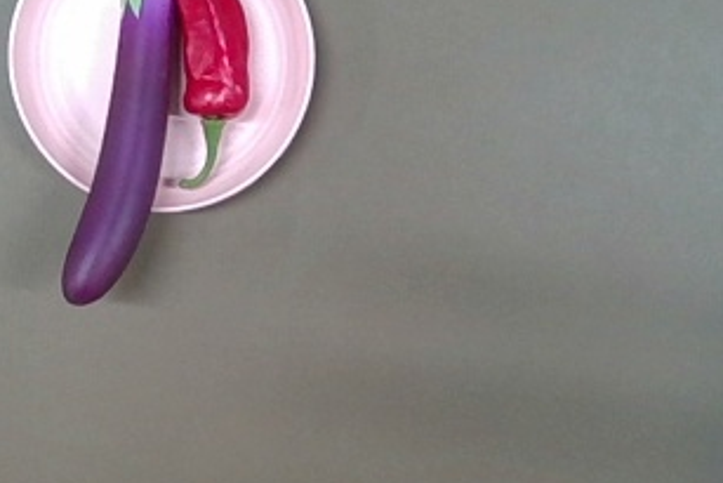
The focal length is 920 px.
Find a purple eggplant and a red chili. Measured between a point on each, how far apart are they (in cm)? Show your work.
Purple eggplant: at (118, 208), depth ≈ 56.0 cm
Red chili: at (217, 83), depth ≈ 58.0 cm
Offset across the image ≈ 10.0 cm
Depth offset = 58.0 - 56.0 = 2.0 cm
Distance = sqrt(offset across the image^2 + depth offset^2) = sqrt(10.0^2 + 2.0^2) = 10.2 cm
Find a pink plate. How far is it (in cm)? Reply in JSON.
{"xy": [64, 24], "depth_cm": 60.8}
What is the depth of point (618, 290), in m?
0.642
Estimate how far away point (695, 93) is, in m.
0.628
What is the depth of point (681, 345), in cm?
64.7
